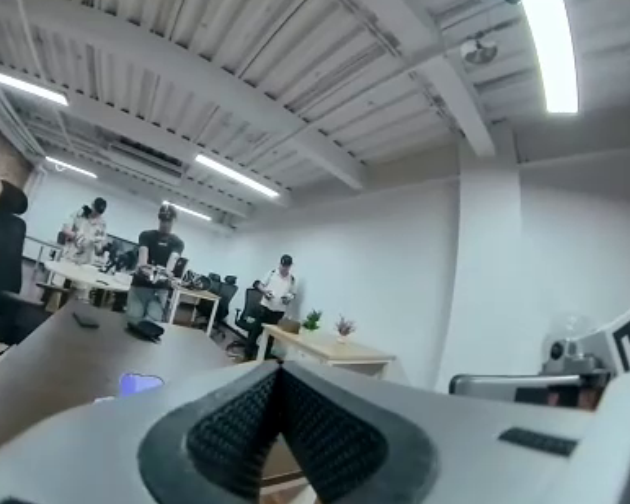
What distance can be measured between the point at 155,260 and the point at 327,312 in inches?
86.24

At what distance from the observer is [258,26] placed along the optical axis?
1490mm

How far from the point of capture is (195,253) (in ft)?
17.835

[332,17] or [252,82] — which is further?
[252,82]

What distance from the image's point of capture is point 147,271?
157.0 cm

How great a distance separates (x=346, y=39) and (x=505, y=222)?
75.54 inches

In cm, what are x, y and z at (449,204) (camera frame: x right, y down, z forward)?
(139.4, -47.0, 241.7)

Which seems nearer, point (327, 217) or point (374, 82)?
point (374, 82)

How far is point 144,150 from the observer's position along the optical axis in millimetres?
3632

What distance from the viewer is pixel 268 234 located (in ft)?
15.512

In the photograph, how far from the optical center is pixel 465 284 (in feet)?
6.401

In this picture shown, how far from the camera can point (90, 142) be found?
304.8 cm

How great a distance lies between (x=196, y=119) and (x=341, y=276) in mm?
2854

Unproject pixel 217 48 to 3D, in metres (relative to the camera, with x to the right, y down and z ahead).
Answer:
(-0.816, -1.850, 1.698)

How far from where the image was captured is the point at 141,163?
352.3 cm

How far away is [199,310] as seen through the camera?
4.511 m

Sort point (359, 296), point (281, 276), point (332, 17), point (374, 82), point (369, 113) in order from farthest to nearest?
1. point (281, 276)
2. point (359, 296)
3. point (369, 113)
4. point (374, 82)
5. point (332, 17)

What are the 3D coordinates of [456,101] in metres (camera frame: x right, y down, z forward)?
(1.058, -1.061, 1.532)

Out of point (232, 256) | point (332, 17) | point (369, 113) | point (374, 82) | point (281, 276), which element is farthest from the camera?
point (232, 256)

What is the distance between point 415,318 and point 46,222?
674.5 centimetres

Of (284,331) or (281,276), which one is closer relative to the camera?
(284,331)

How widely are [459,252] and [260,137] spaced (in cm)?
267.2

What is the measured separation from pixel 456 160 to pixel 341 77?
1478mm
